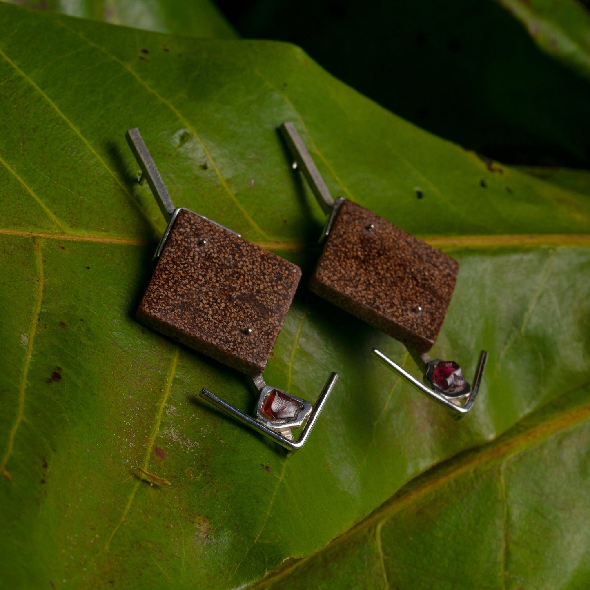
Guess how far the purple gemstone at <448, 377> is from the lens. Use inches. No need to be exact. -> 6 inches
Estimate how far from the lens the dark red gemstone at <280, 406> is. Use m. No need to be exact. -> 0.13 meters
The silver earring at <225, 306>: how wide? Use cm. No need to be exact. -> 2 centimeters
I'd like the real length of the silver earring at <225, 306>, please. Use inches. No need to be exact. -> 2 inches
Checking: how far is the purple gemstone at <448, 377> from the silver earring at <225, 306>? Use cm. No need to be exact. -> 4 centimeters
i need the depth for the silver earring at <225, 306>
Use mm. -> 130 millimeters
